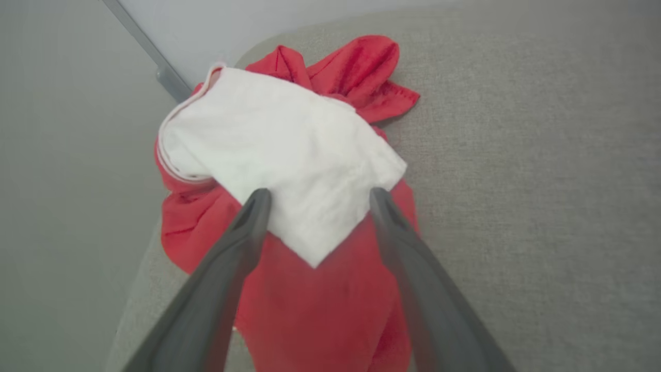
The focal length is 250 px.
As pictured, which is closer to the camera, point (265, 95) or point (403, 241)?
point (403, 241)

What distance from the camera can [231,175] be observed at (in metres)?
0.119

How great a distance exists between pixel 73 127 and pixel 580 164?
0.628 metres

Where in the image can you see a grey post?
(174, 84)

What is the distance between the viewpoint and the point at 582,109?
0.162 m

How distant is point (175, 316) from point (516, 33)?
313 millimetres

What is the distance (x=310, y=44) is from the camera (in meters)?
0.309

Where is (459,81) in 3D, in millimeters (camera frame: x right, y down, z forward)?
(107, -80, 206)

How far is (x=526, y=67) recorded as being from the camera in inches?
7.68

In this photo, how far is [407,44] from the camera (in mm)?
256

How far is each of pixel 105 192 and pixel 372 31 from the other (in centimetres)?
51.9

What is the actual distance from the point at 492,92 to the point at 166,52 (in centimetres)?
66.3

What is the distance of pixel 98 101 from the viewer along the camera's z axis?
1.425 feet

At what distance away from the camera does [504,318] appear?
0.391 feet

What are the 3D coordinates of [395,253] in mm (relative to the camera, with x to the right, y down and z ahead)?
(20, 23, 78)

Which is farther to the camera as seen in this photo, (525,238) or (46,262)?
(46,262)

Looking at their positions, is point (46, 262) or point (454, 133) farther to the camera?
point (46, 262)

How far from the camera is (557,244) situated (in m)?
0.127
